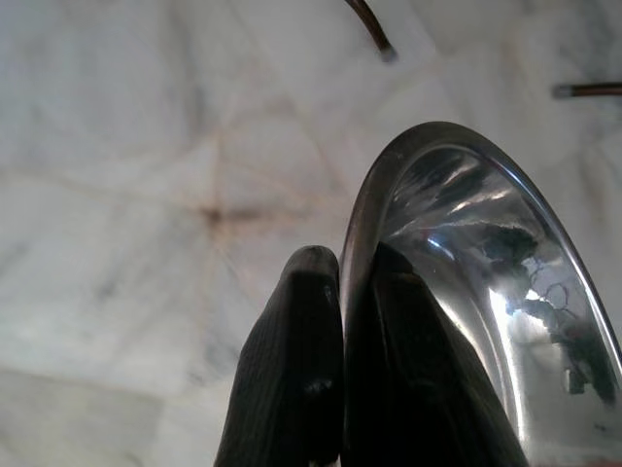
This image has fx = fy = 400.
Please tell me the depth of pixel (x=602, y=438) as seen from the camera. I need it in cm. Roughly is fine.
17 centimeters
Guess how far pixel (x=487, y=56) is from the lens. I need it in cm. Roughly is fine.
80 centimeters
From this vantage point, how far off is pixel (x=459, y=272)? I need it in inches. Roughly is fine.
7 inches
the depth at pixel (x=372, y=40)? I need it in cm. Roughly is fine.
80 centimeters
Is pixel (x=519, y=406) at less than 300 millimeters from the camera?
yes
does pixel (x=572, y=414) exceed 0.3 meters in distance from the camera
no
